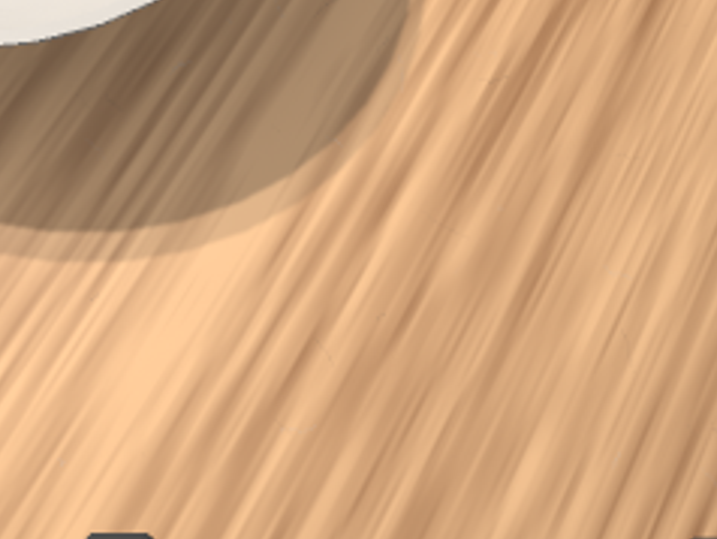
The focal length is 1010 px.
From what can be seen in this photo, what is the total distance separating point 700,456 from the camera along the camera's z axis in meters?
0.241

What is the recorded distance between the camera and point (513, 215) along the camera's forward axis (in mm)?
252

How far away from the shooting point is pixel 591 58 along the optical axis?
265mm

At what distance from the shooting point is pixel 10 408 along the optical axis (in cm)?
23.0

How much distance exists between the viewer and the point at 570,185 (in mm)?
256
